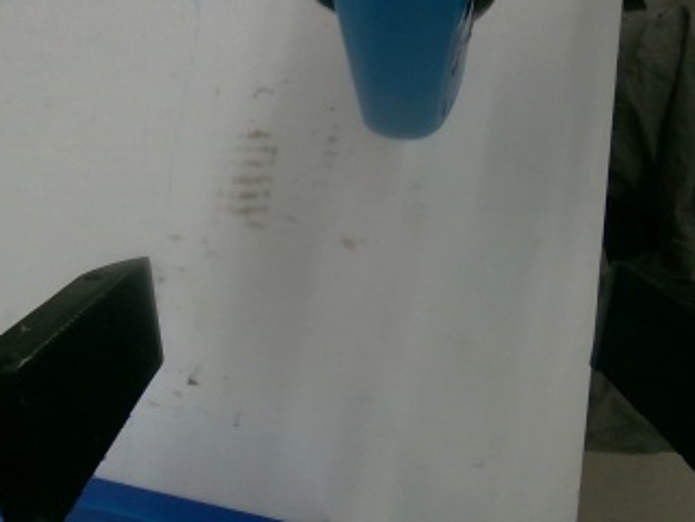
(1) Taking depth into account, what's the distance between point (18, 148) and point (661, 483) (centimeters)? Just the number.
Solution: 112.7
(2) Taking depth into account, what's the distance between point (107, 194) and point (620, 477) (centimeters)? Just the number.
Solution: 101.1
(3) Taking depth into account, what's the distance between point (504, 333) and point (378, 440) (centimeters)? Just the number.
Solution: 10.6
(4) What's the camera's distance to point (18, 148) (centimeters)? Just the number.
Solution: 35.4
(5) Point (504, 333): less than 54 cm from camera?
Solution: yes
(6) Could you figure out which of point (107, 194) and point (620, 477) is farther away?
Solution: point (620, 477)
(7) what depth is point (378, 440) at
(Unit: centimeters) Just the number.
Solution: 30.4
